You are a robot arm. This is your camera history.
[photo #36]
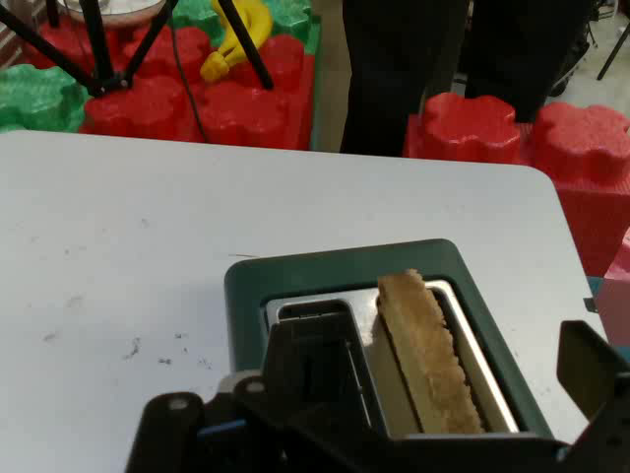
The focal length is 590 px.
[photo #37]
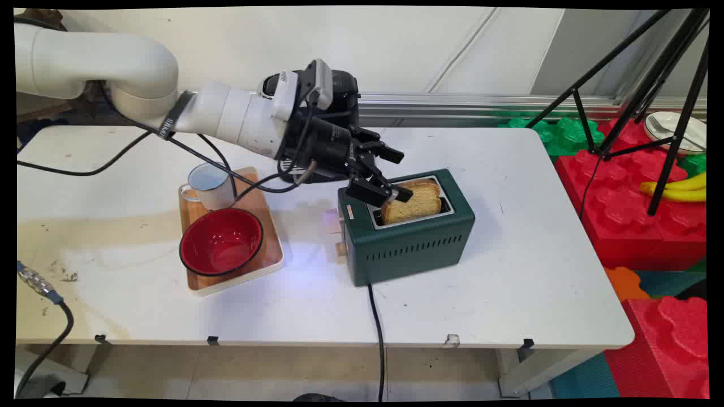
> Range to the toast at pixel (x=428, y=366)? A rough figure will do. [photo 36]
About 218 mm from the camera.
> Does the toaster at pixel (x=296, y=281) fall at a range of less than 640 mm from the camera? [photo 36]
Yes.
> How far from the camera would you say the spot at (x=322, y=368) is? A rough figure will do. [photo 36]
The depth is 332 mm.
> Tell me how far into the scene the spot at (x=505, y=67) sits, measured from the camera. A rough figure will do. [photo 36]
The spot at (x=505, y=67) sits about 916 mm away.
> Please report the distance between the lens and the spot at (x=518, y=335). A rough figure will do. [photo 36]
About 498 mm.
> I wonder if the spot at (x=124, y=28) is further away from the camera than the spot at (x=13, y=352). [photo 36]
Yes.
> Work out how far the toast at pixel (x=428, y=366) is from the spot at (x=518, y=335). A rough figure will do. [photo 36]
Straight line: 310 mm.
